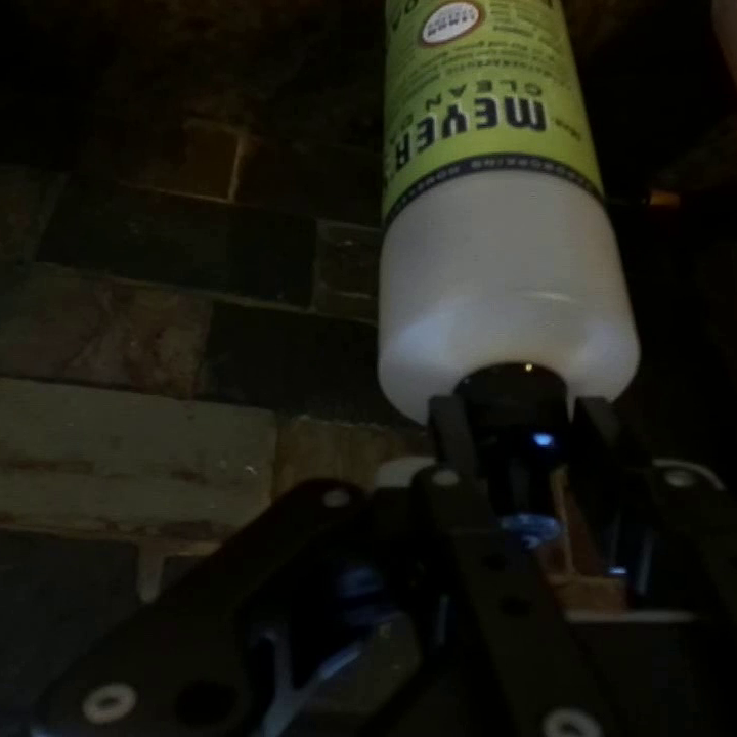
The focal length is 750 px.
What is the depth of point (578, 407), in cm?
16.5
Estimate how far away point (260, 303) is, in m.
0.281
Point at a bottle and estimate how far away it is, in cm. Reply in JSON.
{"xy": [503, 293], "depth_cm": 16.3}
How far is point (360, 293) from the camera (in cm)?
29.5
